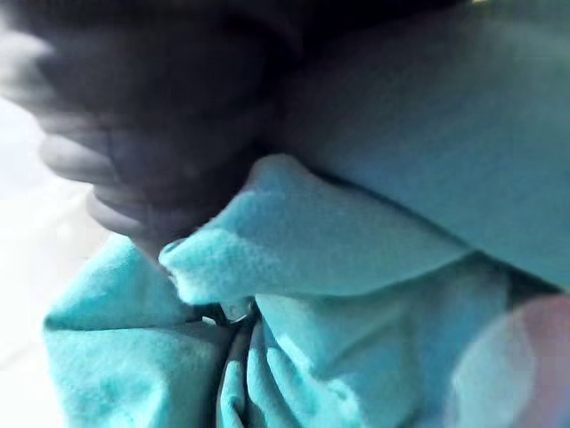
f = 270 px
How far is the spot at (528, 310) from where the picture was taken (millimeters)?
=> 55 mm
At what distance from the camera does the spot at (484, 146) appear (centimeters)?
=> 4.8 cm
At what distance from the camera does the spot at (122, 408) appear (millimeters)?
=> 73 mm
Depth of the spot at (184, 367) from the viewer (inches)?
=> 3.0 in
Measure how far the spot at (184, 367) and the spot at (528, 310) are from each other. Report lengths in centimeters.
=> 8.4 cm
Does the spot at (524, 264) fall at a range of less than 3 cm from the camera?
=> no
